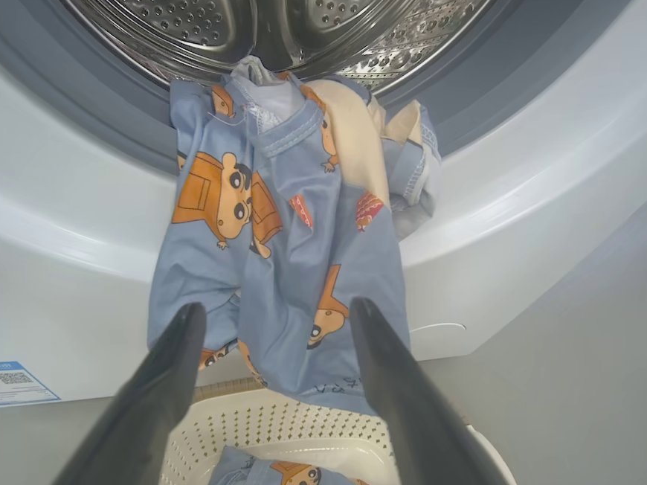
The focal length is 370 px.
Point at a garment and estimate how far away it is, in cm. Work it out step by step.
Position in the image: (277, 274)
Edges: (272, 388), (302, 84)
Span in the image = √((302 − 272)² + (388 − 84)²) = 305 px
Real span ≈ 18.8 cm
Distance from the camera = focal length × real span / span in the image = 370 × 18.8 / 305 = 22.8 cm
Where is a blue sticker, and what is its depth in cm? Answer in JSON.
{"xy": [2, 381], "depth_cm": 31.2}
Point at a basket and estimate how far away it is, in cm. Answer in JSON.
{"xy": [286, 430], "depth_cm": 38.5}
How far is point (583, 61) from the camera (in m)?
0.20
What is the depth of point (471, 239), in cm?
28.2
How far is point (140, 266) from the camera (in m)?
0.25
